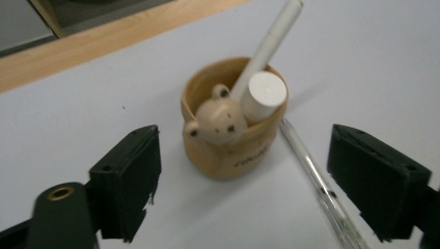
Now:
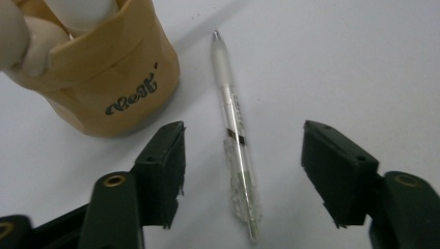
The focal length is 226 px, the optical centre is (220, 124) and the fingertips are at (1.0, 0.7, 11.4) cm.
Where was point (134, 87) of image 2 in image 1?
[258, 151]
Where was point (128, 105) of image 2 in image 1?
[247, 162]
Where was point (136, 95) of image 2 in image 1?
[255, 156]
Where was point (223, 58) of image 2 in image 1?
[296, 136]
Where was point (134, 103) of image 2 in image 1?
[251, 161]
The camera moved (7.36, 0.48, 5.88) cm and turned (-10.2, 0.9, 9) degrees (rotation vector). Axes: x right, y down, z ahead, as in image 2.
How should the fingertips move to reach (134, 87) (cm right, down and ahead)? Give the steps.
In image 1: (258, 151)
Lens distortion: small
Without the rotation = (258, 151) rotated by (10.2, -0.9, -9) degrees = (255, 105)
Disparity in x = 255 - 134 = 121 px
Pixels from centre = 255 - 220 = 35 px
Depth = (focal length * move right - pixels from centre * move ahead) / disparity = (226 * 7.36 - 35 * 5.88) / 121 = (1663.36 - 205.8) / 121 = 1457.56 / 121 = 12.0 cm
Right of the camera = (x - centre x) * depth / focal length = (134 - 220) * 12.0 / 226 = -4.6 cm
Down from the camera = (y - centre y) * depth / focal length = (87 - 124) * 12.0 / 226 = -2.0 cm
Offset = (right, down, depth) - fingertips = (-4.6, -2.0, 12.0) - (1.0, 0.7, 11.4) = (-5.6, -2.7, 0.6) cm
If I closed now, would that point be between the fingertips? no
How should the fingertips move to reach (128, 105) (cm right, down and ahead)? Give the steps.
In image 1: (247, 162)
Lens distortion: small
Without the rotation = (247, 162) rotated by (10.2, -0.9, -9) degrees = (246, 117)
Disparity in x = 246 - 128 = 118 px
Pixels from centre = 246 - 220 = 26 px
Depth = (focal length * move right - pixels from centre * move ahead) / disparity = (226 * 7.36 - 26 * 5.88) / 118 = (1663.36 - 152.88) / 118 = 1510.48 / 118 = 12.8 cm
Right of the camera = (x - centre x) * depth / focal length = (128 - 220) * 12.8 / 226 = -5.2 cm
Down from the camera = (y - centre y) * depth / focal length = (105 - 124) * 12.8 / 226 = -1.1 cm
Offset = (right, down, depth) - fingertips = (-5.2, -1.1, 12.8) - (1.0, 0.7, 11.4) = (-6.2, -1.8, 1.4) cm
If I closed now, would that point be between the fingertips? no
